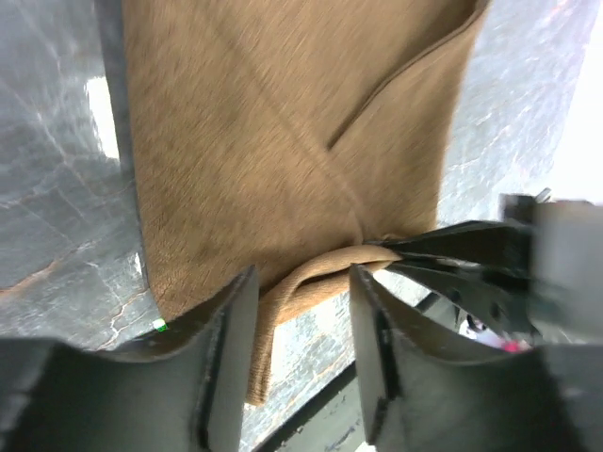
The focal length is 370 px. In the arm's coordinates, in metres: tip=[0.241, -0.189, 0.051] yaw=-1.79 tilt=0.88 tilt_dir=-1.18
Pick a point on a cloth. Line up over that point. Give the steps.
Cloth: at (289, 120)
Where the gripper would land: (238, 239)
Gap right in the picture ~ 0.037 m
Gap up in the picture ~ 0.051 m
Picture right, in the arm's axes = (cos(yaw), sin(yaw)) = (cos(-1.79), sin(-1.79)) = (-0.217, -0.976)
Picture up, in the arm's axes = (-sin(yaw), cos(yaw)) = (0.976, -0.217)
Move = gap right * picture right + gap up * picture up = 0.037 * (-0.217, -0.976) + 0.051 * (0.976, -0.217) = (0.042, -0.047) m
New position = tip + move = (0.241, -0.189) + (0.042, -0.047) = (0.283, -0.236) m
Distance to move = sqrt(0.042**2 + (-0.047)**2) = 0.063 m
Already lined up (within 0.02 m)? 0.063 >= 0.02, so no
